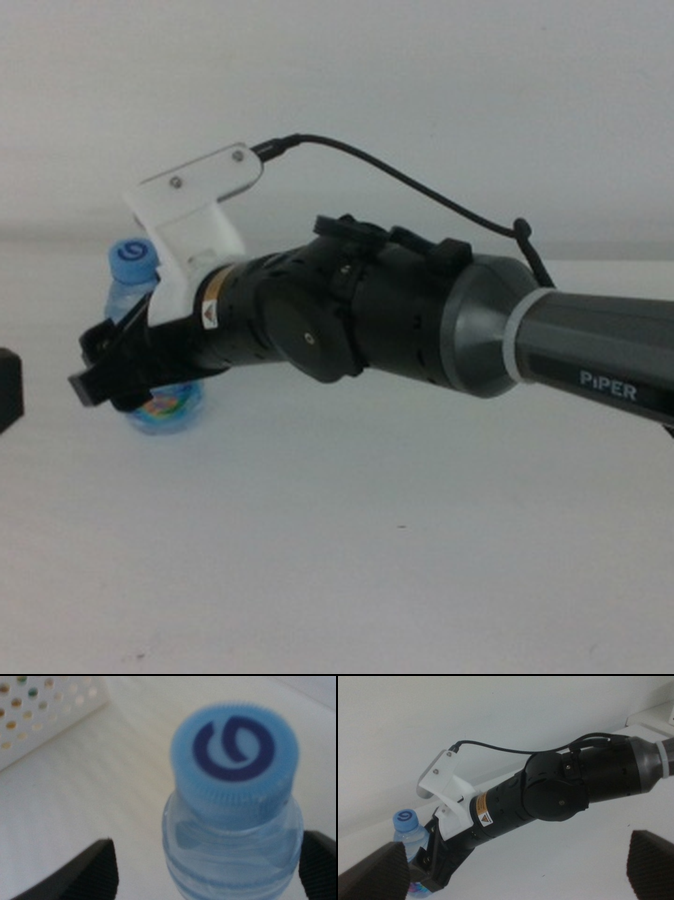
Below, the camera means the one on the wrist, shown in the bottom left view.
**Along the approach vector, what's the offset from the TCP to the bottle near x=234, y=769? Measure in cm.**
approximately 12.6 cm

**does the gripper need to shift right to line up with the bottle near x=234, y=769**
yes

